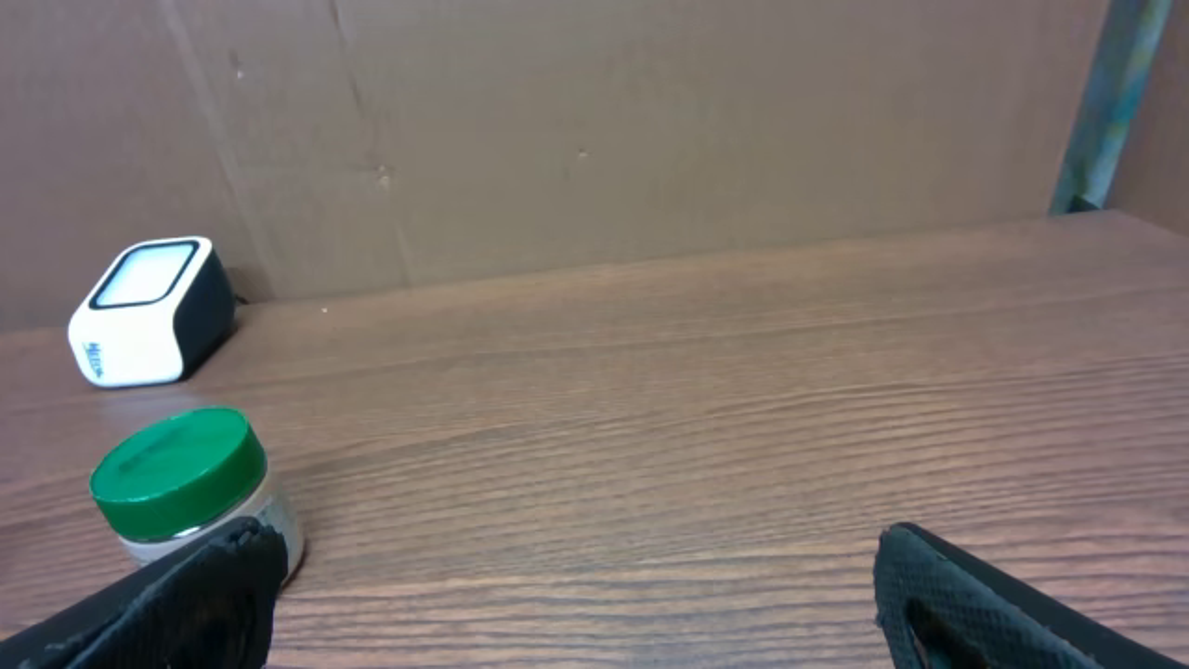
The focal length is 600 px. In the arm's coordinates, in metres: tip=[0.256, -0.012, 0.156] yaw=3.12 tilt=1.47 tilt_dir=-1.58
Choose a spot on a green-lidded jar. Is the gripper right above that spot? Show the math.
Green-lidded jar: pixel (182, 480)
Going straight down, the gripper lands: below the picture
Gap right in the picture ≈ -0.187 m
Gap up in the picture ≈ 0.124 m
Picture right, in the arm's axes = (cos(yaw), sin(yaw)) = (cos(3.12), sin(3.12)) = (-1.000, 0.022)
Picture up, in the arm's axes = (-sin(yaw), cos(yaw)) = (-0.022, -1.000)
Move = gap right × picture right + gap up × picture up = -0.187 × (-1.000, 0.022) + 0.124 × (-0.022, -1.000) = (0.184, -0.128) m
Target = tip + move = (0.256, -0.012) + (0.184, -0.128) = (0.440, -0.140) m
Length of the move = √(0.184² + (-0.128)²) = 0.224 m
Lined up (within 0.02 m)? 0.224 ≥ 0.02, so no
